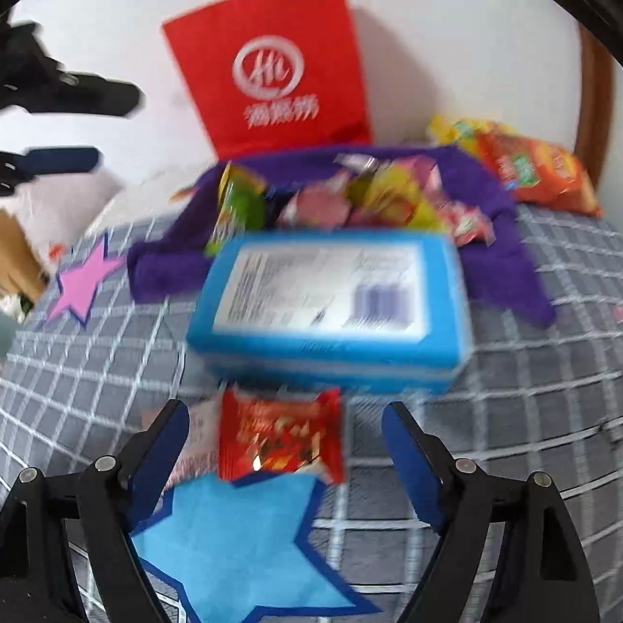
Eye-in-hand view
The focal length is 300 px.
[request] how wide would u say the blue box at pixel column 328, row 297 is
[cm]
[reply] 9.6 cm
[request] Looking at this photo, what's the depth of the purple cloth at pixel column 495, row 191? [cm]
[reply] 21.1 cm
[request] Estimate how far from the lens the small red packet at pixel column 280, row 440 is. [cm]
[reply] 15.3 cm
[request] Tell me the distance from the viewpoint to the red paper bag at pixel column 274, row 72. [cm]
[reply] 25.6 cm
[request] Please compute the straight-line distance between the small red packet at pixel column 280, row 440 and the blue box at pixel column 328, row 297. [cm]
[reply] 8.1 cm
